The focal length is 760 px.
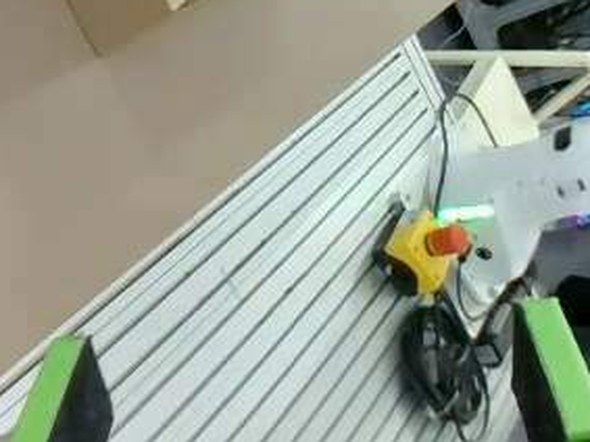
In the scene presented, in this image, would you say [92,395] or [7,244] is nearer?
[92,395]

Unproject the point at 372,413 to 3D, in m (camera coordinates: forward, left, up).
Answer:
(0.865, -0.089, -0.226)

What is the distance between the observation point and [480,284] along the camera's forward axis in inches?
40.36

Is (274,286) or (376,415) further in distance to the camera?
(376,415)

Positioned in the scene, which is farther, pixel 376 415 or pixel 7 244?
pixel 376 415

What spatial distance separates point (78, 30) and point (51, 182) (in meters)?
0.11

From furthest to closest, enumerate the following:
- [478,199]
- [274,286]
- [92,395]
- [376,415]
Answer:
[478,199]
[376,415]
[274,286]
[92,395]

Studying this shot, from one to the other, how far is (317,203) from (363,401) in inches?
9.23

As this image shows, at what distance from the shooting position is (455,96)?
1.14 metres

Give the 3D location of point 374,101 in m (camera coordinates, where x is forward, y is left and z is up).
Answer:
(0.964, -0.102, 0.153)

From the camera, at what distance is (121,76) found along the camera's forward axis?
0.51 m

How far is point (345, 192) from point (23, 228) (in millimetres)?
506

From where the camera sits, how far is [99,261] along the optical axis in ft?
1.56

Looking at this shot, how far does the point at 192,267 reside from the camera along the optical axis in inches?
28.02

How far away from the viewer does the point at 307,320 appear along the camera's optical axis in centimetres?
81.3

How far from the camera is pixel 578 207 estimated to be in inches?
35.59

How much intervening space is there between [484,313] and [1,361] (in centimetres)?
76.8

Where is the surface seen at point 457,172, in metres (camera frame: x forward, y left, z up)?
(1.006, -0.219, 0.064)

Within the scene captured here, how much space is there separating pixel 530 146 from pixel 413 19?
245 mm

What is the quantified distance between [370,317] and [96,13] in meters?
0.53

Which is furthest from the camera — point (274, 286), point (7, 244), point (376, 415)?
point (376, 415)

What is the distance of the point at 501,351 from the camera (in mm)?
1011

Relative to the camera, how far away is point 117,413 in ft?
2.04
